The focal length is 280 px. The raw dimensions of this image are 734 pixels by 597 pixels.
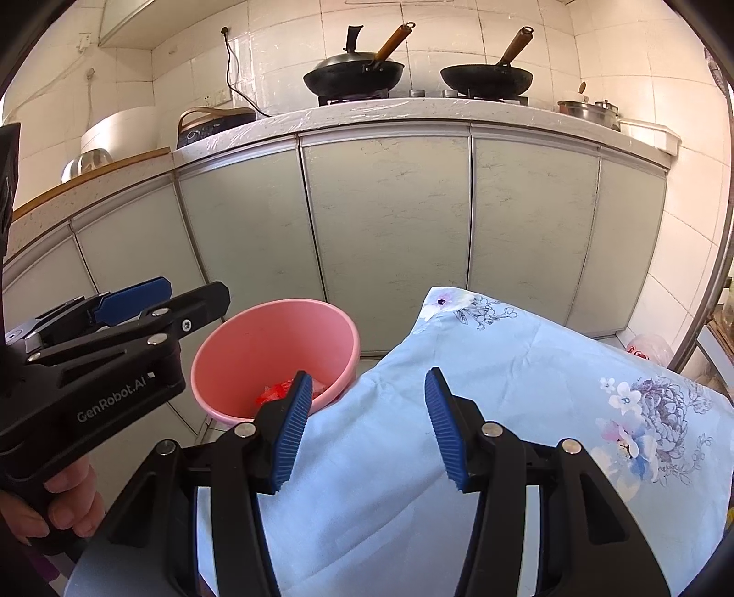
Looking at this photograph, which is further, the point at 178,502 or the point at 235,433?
the point at 235,433

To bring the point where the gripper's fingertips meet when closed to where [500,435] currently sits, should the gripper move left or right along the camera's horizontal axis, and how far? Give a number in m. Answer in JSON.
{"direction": "right", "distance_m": 0.038}

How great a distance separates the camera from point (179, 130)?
2.082ft

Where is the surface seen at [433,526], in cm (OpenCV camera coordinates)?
(4.9, 16.8, 16.0)

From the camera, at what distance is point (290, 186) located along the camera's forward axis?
0.618 meters

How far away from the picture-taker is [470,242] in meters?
0.674

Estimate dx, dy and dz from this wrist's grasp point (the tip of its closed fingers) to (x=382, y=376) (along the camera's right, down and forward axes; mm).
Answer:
(14, 39, 159)

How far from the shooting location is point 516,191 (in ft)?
1.918

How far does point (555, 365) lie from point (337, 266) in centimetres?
57.9

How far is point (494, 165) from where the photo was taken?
1.825 feet

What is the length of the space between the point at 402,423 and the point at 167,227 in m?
0.727

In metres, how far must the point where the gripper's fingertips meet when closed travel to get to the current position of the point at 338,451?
0.135

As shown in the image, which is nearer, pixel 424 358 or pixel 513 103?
pixel 424 358

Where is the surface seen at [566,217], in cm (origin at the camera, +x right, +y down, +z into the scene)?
(53.7, -23.1, 60.2)

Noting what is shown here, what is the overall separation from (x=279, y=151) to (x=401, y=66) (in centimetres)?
47.9

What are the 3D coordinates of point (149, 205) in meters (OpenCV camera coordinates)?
(-0.538, -0.241, 0.512)

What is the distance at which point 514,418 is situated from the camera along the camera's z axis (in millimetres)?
229

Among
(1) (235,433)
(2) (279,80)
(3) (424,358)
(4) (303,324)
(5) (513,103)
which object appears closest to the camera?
(1) (235,433)

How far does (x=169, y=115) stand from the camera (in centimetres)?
89.1

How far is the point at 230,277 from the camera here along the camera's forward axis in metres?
0.768

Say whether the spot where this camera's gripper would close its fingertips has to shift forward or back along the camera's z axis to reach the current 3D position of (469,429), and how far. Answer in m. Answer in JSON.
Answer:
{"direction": "back", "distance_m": 0.052}

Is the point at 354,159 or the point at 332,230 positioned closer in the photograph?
the point at 354,159

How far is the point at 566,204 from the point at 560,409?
0.613m

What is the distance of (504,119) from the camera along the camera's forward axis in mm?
479

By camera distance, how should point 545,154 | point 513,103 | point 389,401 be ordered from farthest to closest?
point 513,103 > point 545,154 > point 389,401

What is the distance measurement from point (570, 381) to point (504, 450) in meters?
0.264

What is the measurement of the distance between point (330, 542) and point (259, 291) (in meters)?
0.732
